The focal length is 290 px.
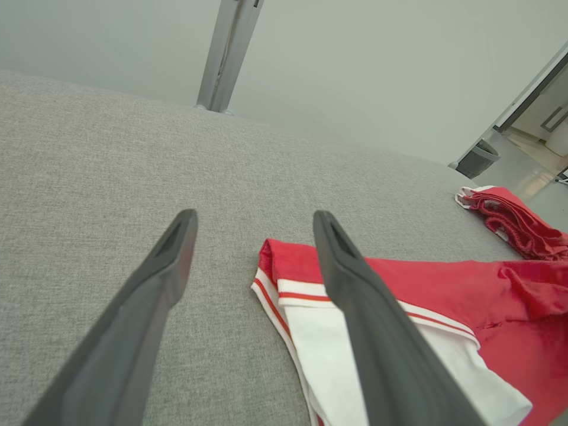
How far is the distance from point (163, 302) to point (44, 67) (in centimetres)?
65.1

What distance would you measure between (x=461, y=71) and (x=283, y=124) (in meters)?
0.544

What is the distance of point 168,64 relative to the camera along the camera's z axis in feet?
1.825

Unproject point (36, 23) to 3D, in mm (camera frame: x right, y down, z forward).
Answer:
(-426, -330, 421)

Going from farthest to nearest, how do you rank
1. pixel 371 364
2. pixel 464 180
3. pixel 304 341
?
pixel 464 180
pixel 304 341
pixel 371 364

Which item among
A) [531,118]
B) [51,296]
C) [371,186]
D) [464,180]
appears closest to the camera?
[51,296]

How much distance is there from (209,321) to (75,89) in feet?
1.013

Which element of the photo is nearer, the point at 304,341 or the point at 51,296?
the point at 51,296

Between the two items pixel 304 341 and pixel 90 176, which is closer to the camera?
pixel 304 341

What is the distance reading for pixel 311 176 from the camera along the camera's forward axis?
1.111 feet

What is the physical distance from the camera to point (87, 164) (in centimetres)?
21.1

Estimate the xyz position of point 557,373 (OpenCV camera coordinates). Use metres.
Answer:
(0.250, 0.147, 0.283)

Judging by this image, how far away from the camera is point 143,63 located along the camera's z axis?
0.536 m

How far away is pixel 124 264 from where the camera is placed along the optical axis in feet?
0.562

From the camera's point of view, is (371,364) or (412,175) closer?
(371,364)

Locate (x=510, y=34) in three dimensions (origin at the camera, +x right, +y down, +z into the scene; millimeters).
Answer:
(629, -498, 828)

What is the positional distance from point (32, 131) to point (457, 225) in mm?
495

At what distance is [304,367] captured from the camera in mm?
174

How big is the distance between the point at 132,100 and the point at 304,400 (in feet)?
1.138

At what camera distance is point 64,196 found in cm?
18.3

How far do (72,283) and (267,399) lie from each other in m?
0.129

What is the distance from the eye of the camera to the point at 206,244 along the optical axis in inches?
8.24

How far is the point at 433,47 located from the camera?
771mm
